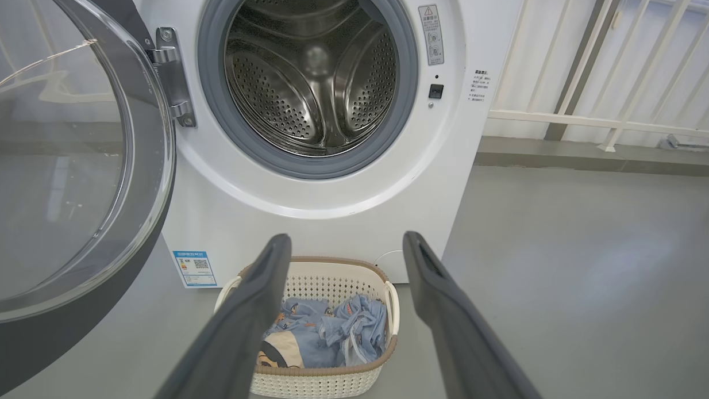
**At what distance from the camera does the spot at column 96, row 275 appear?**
As far as I can tell, the spot at column 96, row 275 is 0.223m from the camera.

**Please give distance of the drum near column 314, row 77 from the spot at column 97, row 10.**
The distance from the drum near column 314, row 77 to the spot at column 97, row 10 is 0.525m.

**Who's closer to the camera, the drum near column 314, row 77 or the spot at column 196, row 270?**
Between the drum near column 314, row 77 and the spot at column 196, row 270, the one more in the foreground is the spot at column 196, row 270.

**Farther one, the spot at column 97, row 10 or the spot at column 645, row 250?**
From the camera's viewpoint, the farther of the spot at column 97, row 10 and the spot at column 645, row 250 is the spot at column 645, row 250.

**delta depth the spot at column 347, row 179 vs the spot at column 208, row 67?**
The camera's distance to the spot at column 347, row 179 is greater than its distance to the spot at column 208, row 67 by 0.128m.

